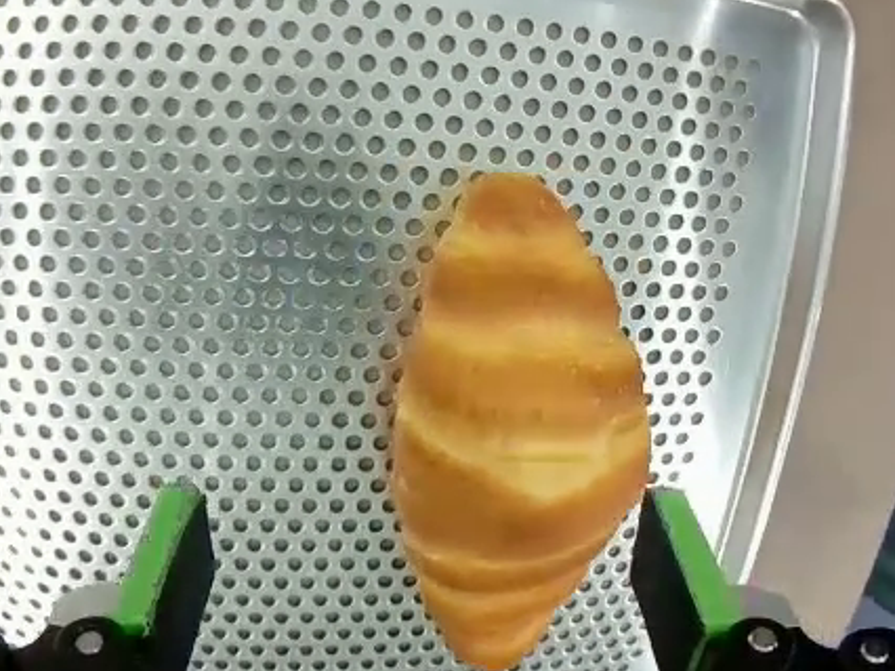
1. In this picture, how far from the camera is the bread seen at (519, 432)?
The depth of the bread seen at (519, 432) is 17.0 centimeters.
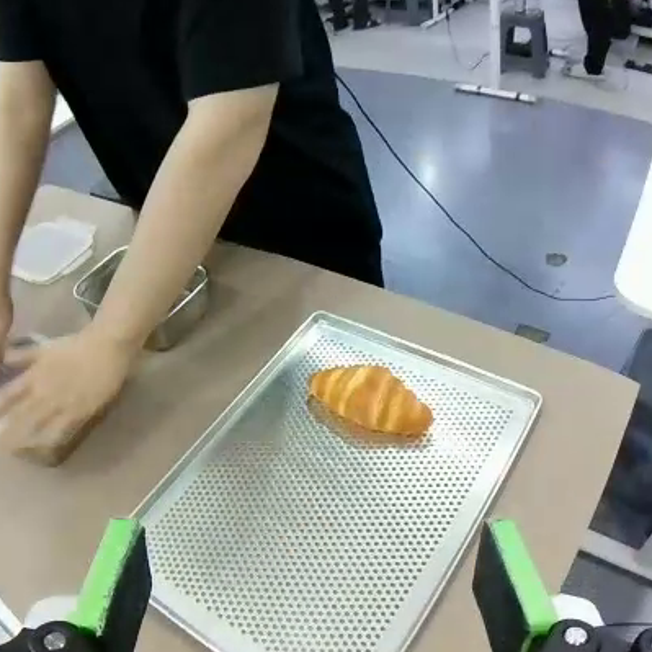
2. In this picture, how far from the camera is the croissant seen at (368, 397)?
The depth of the croissant seen at (368, 397) is 61.1 centimeters.
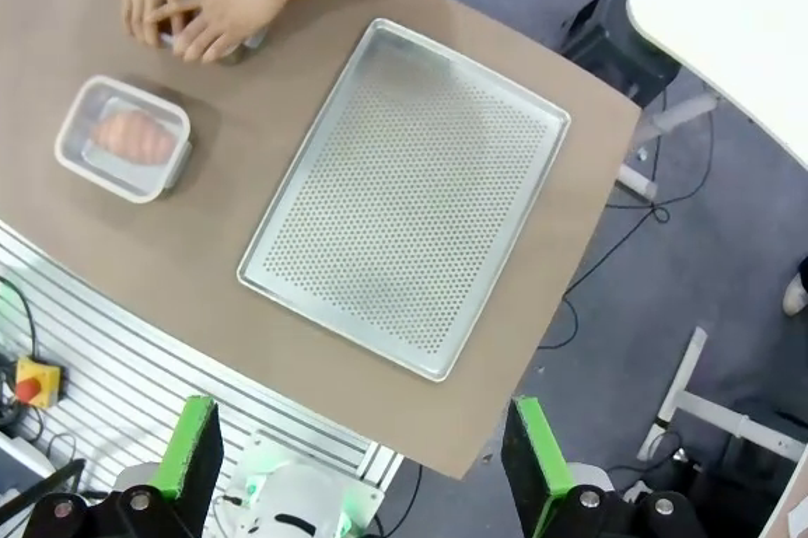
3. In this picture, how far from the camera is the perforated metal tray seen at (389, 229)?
The depth of the perforated metal tray seen at (389, 229) is 65.6 centimeters.
